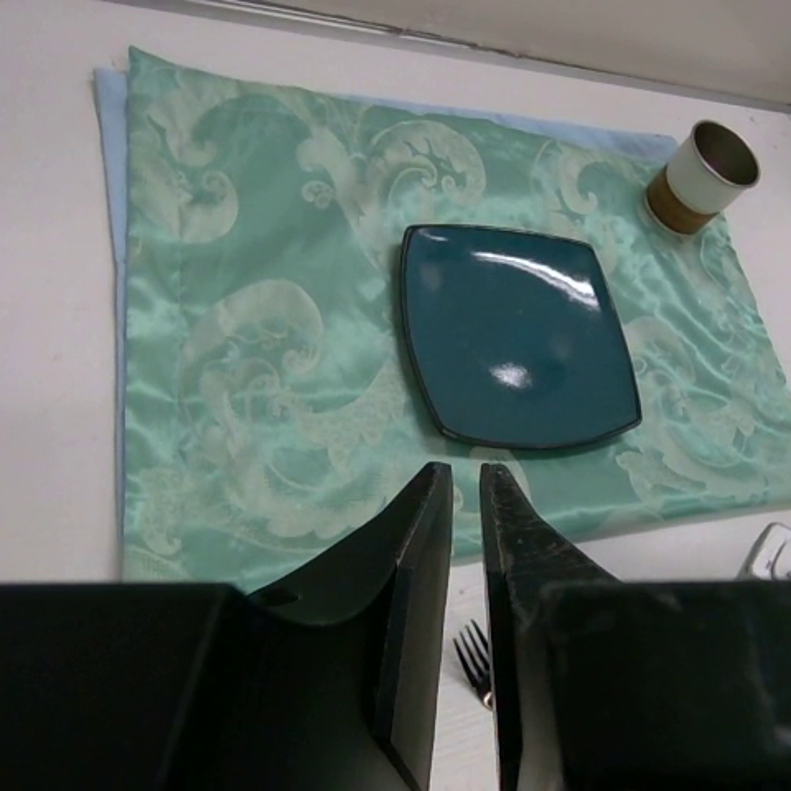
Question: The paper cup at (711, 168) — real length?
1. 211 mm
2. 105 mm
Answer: 2.

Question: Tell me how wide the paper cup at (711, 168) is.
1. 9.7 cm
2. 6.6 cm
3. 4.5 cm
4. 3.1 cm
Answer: 2.

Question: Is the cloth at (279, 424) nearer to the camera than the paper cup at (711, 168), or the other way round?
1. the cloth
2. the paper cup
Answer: 1.

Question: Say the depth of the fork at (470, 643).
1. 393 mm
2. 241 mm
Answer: 1.

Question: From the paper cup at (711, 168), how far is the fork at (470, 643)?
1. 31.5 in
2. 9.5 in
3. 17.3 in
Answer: 3.

